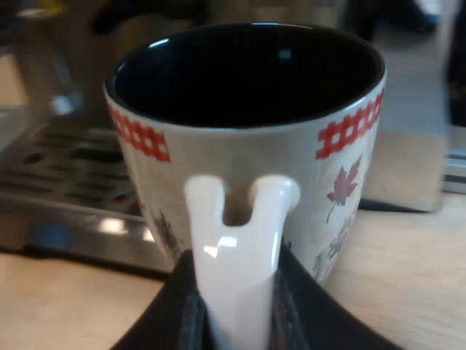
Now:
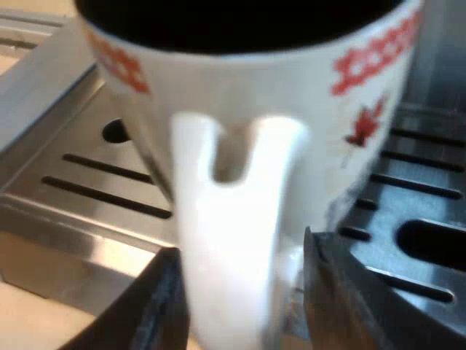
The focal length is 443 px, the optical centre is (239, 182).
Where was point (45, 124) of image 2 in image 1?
[18, 155]
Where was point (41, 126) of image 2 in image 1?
[16, 156]
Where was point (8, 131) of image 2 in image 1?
out of view
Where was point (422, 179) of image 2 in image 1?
hidden
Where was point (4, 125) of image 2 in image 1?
out of view
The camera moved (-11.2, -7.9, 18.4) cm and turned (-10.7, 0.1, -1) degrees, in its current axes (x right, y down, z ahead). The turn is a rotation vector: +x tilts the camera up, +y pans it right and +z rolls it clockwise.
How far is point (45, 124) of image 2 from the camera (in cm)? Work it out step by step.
Match in image 1: (18, 155)
Lens distortion: small
With the camera's turn undone = (18, 155) rotated by (10.7, -0.1, 1) degrees = (12, 66)
Disparity in y = 66 - 124 = -58 px
Pixels from centre = 66 - 182 = -116 px
Depth = (focal length · move down - pixels from centre · move ahead) / disparity = (443 · (-7.9) - (-116) · 18.4) / (-58) = (-3499.7 - (-2134.4)) / (-58) = -1365.3 / (-58) = 23.5 cm
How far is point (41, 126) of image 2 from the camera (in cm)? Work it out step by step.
Match in image 1: (16, 156)
Lens distortion: small
With the camera's turn undone = (16, 156) rotated by (10.7, -0.1, 1) degrees = (10, 67)
Disparity in y = 67 - 126 = -59 px
Pixels from centre = 67 - 182 = -115 px
Depth = (focal length · move down - pixels from centre · move ahead) / disparity = (443 · (-7.9) - (-115) · 18.4) / (-59) = (-3499.7 - (-2116)) / (-59) = -1383.7 / (-59) = 23.5 cm
